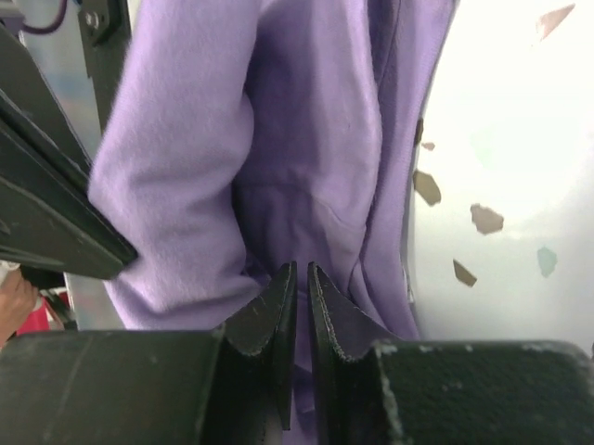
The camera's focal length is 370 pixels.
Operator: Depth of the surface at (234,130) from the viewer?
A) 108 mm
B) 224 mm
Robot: A)
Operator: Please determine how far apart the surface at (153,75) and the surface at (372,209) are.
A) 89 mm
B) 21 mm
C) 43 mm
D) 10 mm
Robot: A)
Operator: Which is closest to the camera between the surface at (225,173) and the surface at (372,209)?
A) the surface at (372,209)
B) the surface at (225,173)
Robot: B)
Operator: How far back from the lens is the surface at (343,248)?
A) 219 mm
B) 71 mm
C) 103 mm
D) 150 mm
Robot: D)
